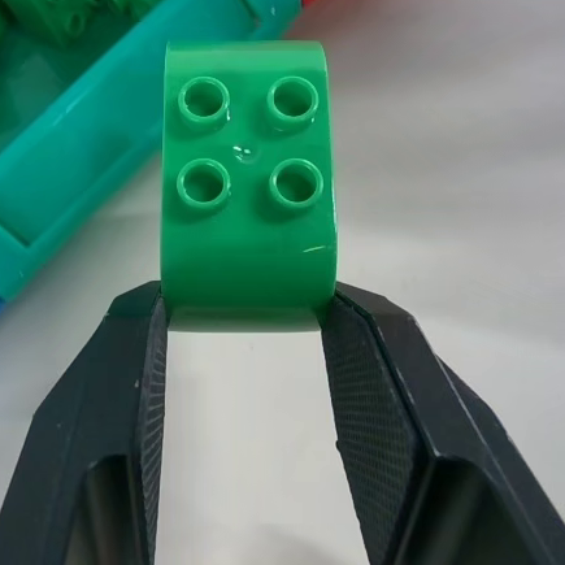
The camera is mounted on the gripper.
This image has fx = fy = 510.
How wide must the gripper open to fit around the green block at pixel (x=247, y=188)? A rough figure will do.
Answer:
About 3 centimetres across.
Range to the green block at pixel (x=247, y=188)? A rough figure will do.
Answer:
The depth is 9 centimetres.
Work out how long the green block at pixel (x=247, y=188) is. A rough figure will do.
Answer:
I'd put the green block at pixel (x=247, y=188) at 5 centimetres.
